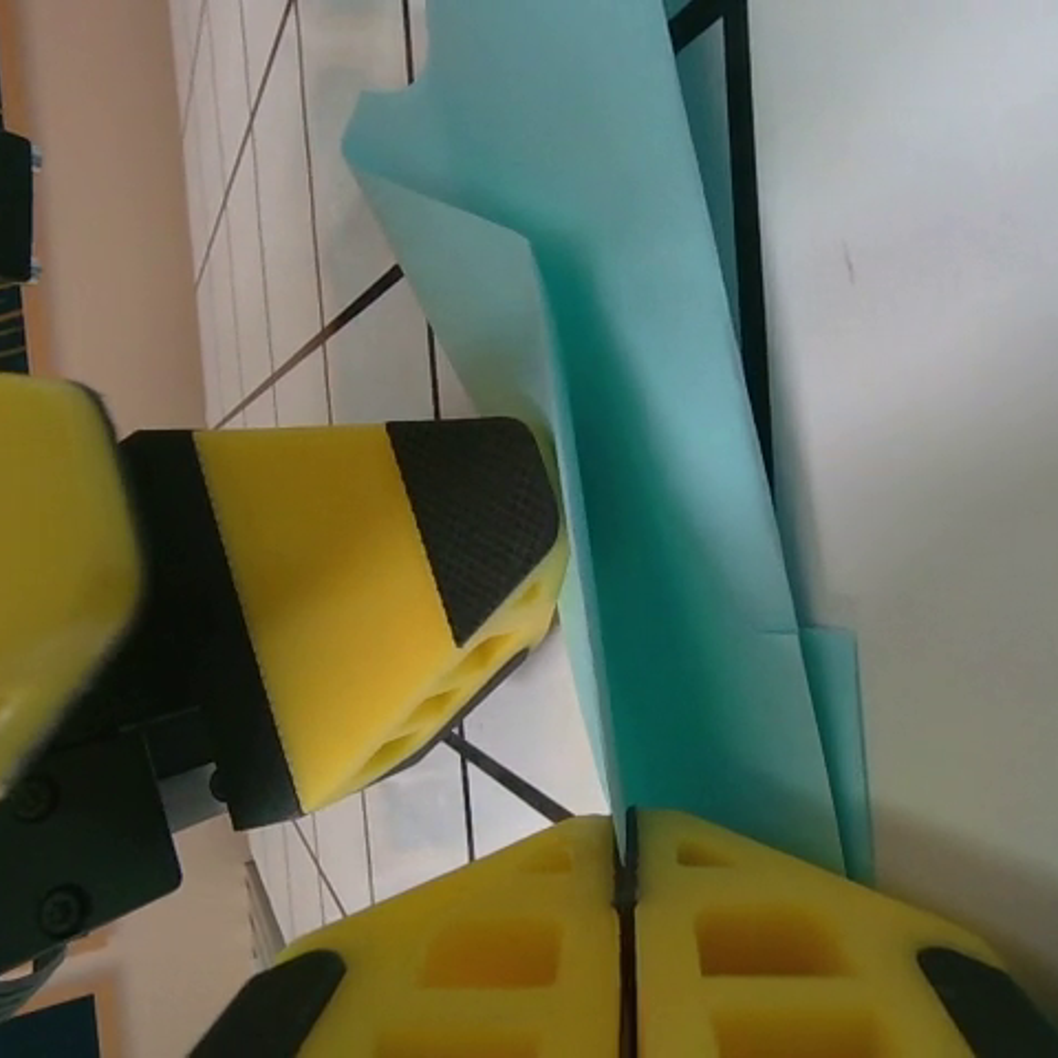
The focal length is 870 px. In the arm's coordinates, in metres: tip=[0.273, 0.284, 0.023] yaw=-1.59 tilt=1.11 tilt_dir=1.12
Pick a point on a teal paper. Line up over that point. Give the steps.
Teal paper: at (530, 177)
Going straight down, the gripper lands at: (727, 833)
Gap right in the picture ≈ -0.030 m
Gap up in the picture ≈ 0.080 m
Picture right, in the arm's axes = (cos(yaw), sin(yaw)) = (cos(-1.59), sin(-1.59)) = (-0.019, -1.000)
Picture up, in the arm's axes = (-sin(yaw), cos(yaw)) = (1.000, -0.019)
Move = gap right × picture right + gap up × picture up = -0.030 × (-0.019, -1.000) + 0.080 × (1.000, -0.019) = (0.081, 0.028) m
Goal = tip + move = (0.273, 0.284) + (0.081, 0.028) = (0.354, 0.312) m
Length of the move = √(0.081² + 0.028²) = 0.086 m
Lined up before moving (within 0.02 m)? 0.086 ≥ 0.02, so no
